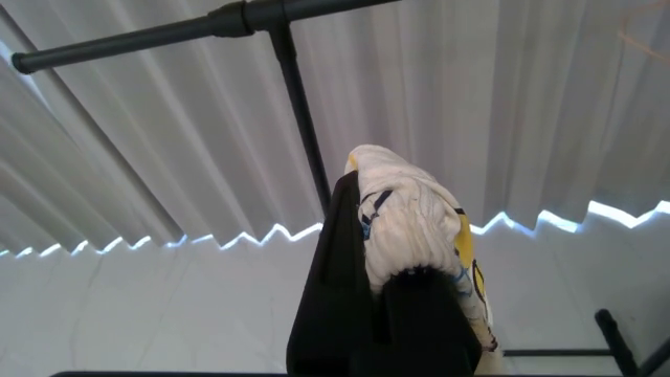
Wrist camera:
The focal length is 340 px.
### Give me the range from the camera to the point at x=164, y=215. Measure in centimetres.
Close to 156.9 centimetres.

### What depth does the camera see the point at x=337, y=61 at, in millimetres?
961 millimetres, roughly.

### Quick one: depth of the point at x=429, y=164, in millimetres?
The depth is 1199 millimetres.

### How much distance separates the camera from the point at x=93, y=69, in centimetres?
The camera is 102.4 centimetres from the point at x=93, y=69.

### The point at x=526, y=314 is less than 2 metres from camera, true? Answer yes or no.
yes

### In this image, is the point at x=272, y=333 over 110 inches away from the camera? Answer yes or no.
no

